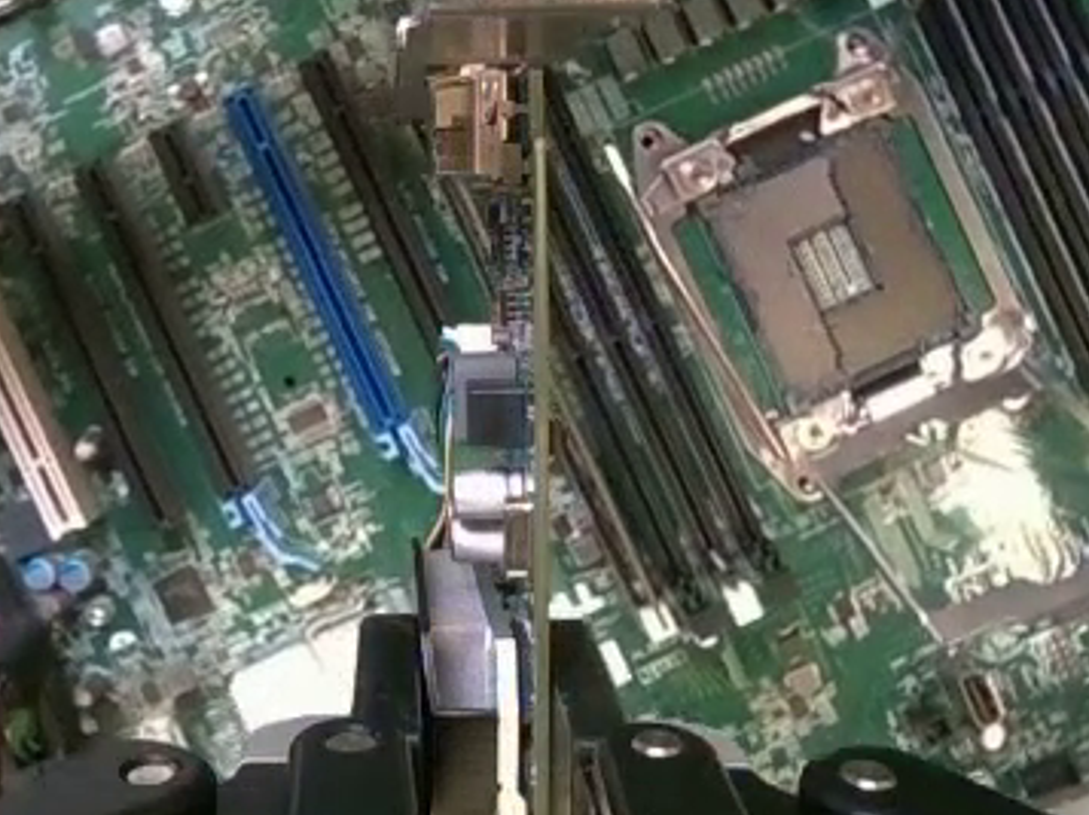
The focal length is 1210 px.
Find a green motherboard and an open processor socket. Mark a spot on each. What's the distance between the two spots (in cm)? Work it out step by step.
Green motherboard: at (178, 334), depth ≈ 29.4 cm
Open processor socket: at (831, 254), depth ≈ 29.5 cm
Gap in the image plane ≈ 16.1 cm
Depth gap = 29.5 - 29.4 = 0.1 cm
Distance = √(gap in the image plane² + depth gap²) = √(16.1² + 0.1²) = 16.1 cm
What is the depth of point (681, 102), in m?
0.30
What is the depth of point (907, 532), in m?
0.30
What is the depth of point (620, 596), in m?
0.30
